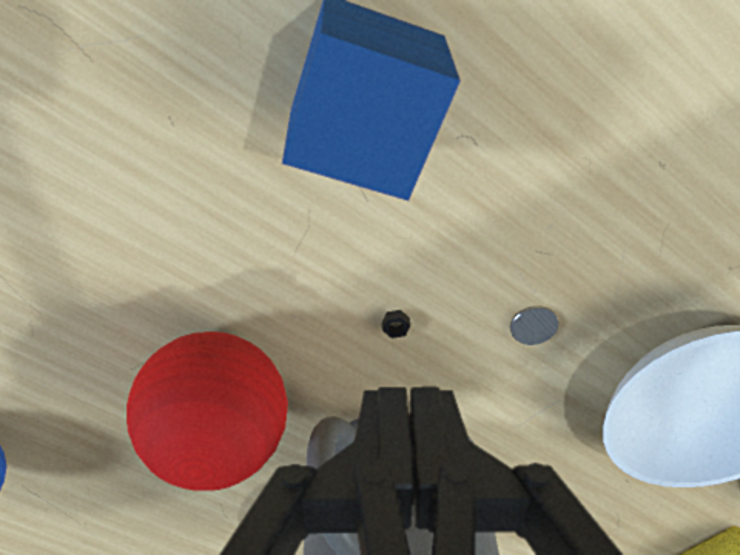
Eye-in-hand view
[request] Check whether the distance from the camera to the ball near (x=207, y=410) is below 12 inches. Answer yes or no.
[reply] Yes
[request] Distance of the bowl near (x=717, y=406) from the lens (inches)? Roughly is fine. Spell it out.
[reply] Twelve inches
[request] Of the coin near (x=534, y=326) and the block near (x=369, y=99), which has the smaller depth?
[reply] The block
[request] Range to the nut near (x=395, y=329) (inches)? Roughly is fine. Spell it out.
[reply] Eleven inches
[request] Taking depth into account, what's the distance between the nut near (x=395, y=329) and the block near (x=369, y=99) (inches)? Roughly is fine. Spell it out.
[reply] Four inches
